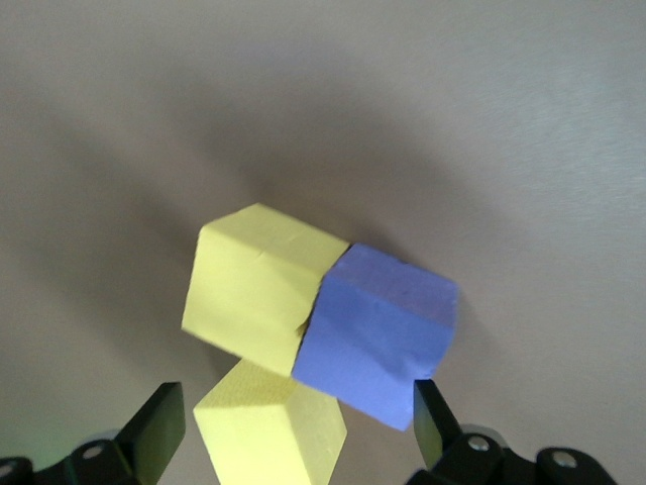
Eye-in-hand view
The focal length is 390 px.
Input: The purple block located at (382, 325) or the yellow block located at (273, 429), which one's closer?
Output: purple block
